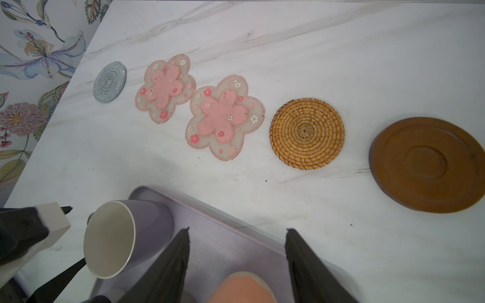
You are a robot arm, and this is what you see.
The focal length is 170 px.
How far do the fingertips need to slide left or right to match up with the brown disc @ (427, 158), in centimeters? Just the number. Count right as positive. 23.2
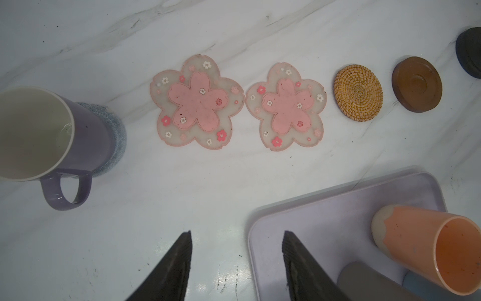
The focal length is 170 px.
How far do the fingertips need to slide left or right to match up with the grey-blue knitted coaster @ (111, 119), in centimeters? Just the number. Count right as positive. -19.5
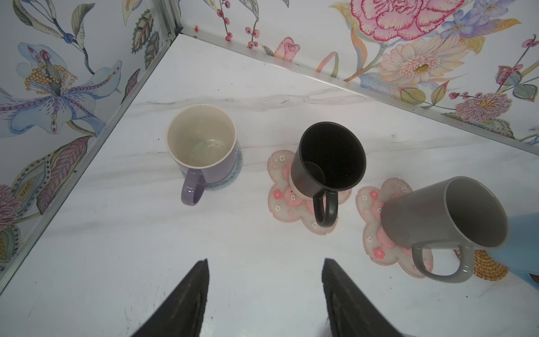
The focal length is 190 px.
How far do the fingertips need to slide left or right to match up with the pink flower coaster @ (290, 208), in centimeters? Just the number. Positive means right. 3.9
